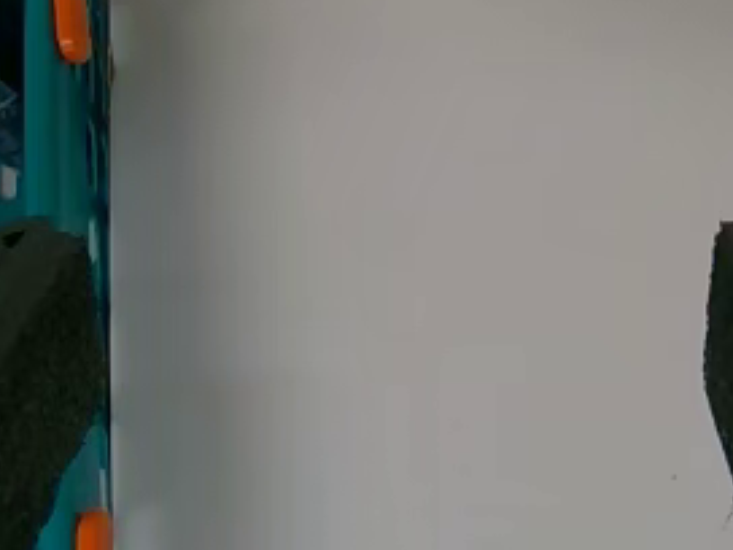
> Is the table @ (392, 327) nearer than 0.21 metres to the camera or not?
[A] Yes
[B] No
[B] No
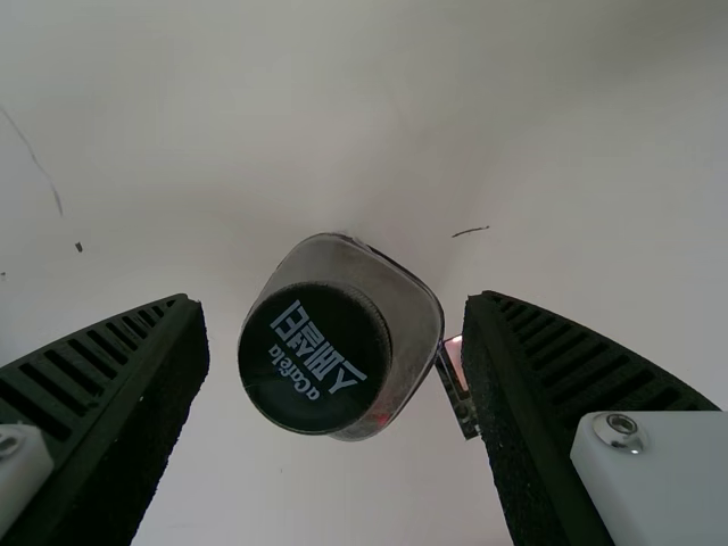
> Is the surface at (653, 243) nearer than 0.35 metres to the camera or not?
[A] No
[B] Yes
[B] Yes
